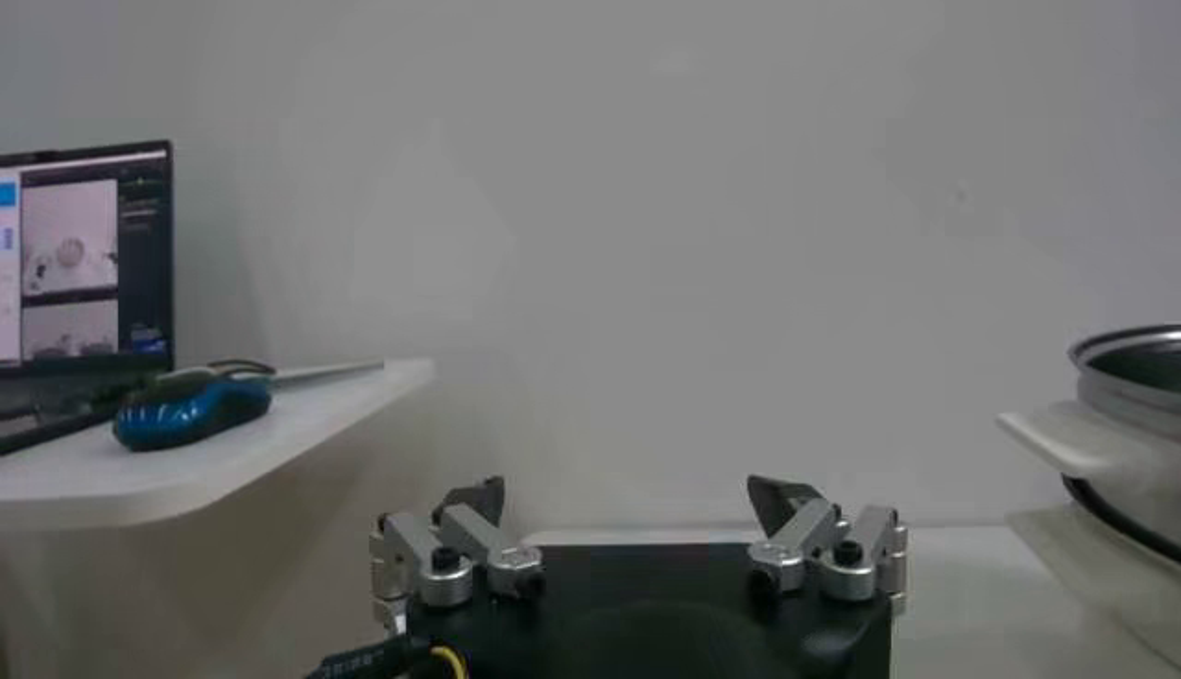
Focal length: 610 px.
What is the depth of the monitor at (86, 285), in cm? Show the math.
Actual size ≈ 23.1 cm
Edge pixels: (86, 150), (86, 371)
Size in pixels = 371 - 150 = 221 px
Distance = focal length * actual size / size in pixels = 610 * 23.1 / 221 = 63.8 cm
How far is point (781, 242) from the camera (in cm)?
60.1
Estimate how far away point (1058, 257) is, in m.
0.557
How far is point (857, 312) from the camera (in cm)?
59.7
